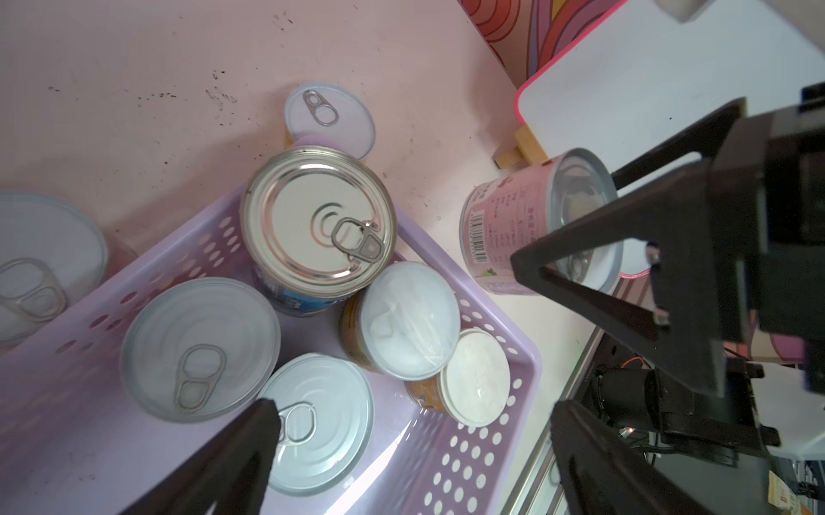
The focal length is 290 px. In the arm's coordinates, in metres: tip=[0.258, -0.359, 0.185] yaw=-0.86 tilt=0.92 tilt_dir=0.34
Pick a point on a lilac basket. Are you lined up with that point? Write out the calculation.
Lilac basket: pixel (87, 451)
Going straight down, the gripper lands at: (341, 393)
Error right in the picture: about -0.137 m
Error up in the picture: about -0.030 m
Picture right, in the arm's axes = (cos(yaw), sin(yaw)) = (cos(-0.86), sin(-0.86)) = (0.652, -0.758)
Picture up, in the arm's axes = (-sin(yaw), cos(yaw)) = (0.758, 0.652)
Move = error right * picture right + error up * picture up = -0.137 * (0.652, -0.758) + (-0.030) * (0.758, 0.652) = (-0.112, 0.084) m
New position = tip + move = (0.258, -0.359) + (-0.112, 0.084) = (0.146, -0.275) m
Distance to move = sqrt((-0.112)^2 + 0.084^2) = 0.140 m
Lined up (within 0.02 m)? 0.140 >= 0.02, so no
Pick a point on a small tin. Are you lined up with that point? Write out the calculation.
Small tin: pixel (319, 224)
Going straight down, the gripper lands at: (341, 393)
Error right in the picture: about -0.031 m
Error up in the picture: about 0.086 m
Picture right, in the arm's axes = (cos(yaw), sin(yaw)) = (cos(-0.86), sin(-0.86)) = (0.652, -0.758)
Picture up, in the arm's axes = (-sin(yaw), cos(yaw)) = (0.758, 0.652)
Move = error right * picture right + error up * picture up = -0.031 * (0.652, -0.758) + 0.086 * (0.758, 0.652) = (0.045, 0.080) m
New position = tip + move = (0.258, -0.359) + (0.045, 0.080) = (0.303, -0.279) m
Distance to move = sqrt(0.045^2 + 0.080^2) = 0.092 m
Lined up (within 0.02 m)? 0.092 >= 0.02, so no
